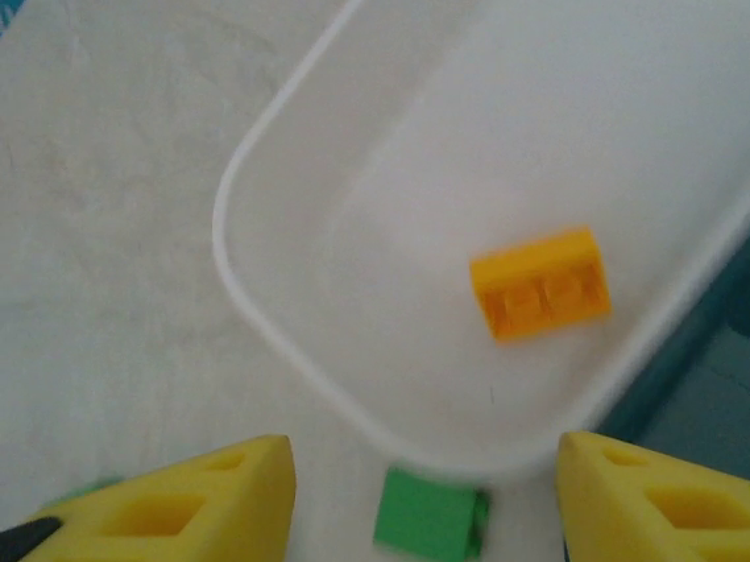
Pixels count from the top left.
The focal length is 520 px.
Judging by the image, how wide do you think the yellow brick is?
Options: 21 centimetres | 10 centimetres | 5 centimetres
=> 5 centimetres
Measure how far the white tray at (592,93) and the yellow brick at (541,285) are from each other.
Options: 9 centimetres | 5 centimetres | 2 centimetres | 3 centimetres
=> 9 centimetres
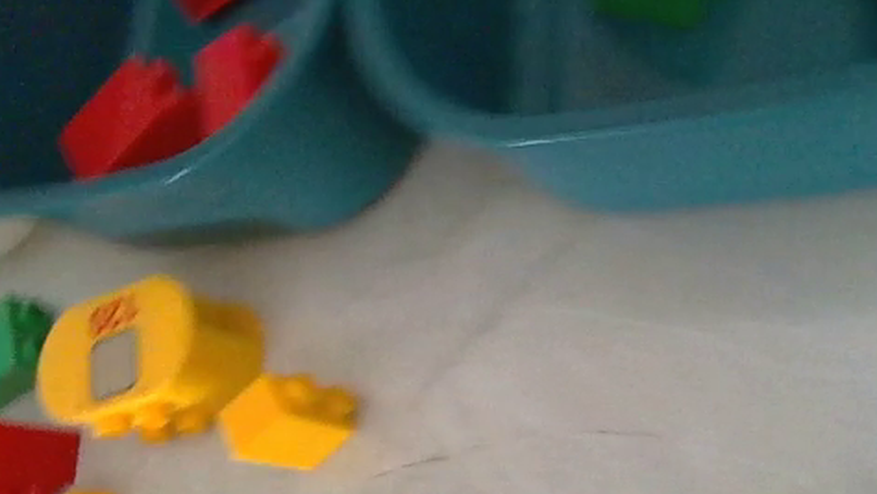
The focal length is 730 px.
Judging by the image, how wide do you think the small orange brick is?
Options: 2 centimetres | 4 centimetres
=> 4 centimetres
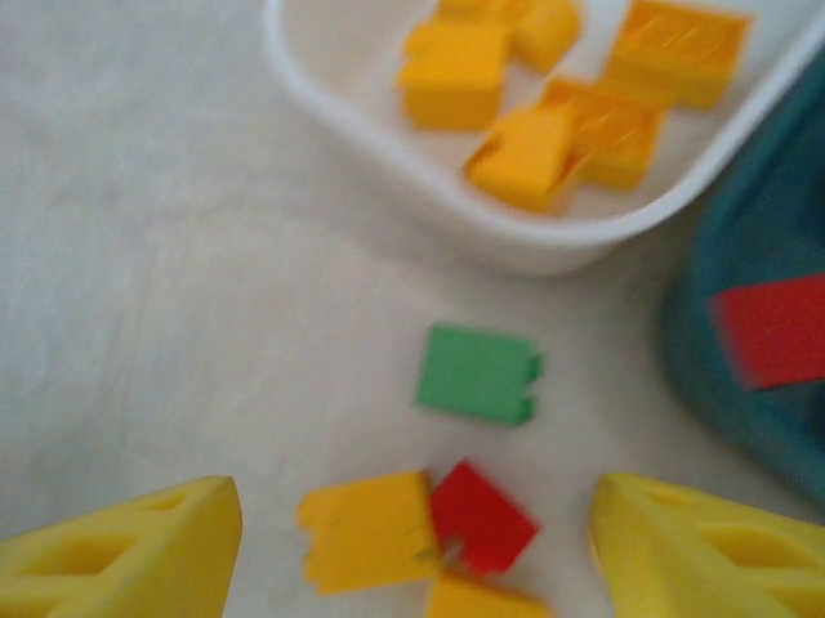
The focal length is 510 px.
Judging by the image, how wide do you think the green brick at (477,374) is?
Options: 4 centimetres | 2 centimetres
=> 4 centimetres
